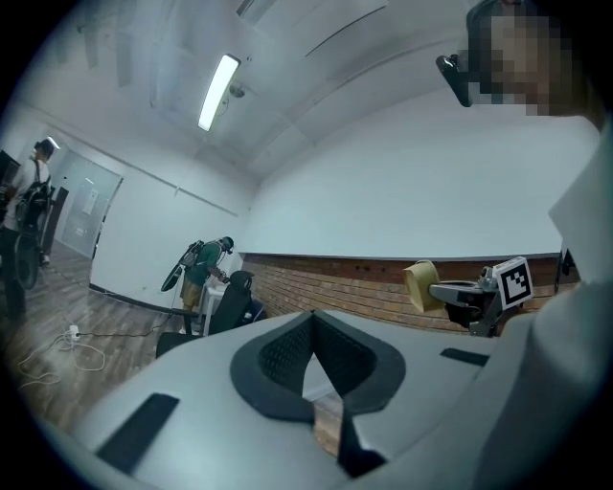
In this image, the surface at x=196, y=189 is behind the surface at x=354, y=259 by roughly 1.12 meters.
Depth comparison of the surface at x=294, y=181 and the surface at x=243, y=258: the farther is the surface at x=243, y=258.
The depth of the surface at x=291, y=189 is 1.98 meters.
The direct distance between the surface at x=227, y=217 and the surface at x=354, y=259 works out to 2.64 meters.
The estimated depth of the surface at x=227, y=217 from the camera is 2.69 meters.
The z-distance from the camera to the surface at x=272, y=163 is 2.64 meters.
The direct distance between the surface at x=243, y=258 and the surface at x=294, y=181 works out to 1.79 meters.
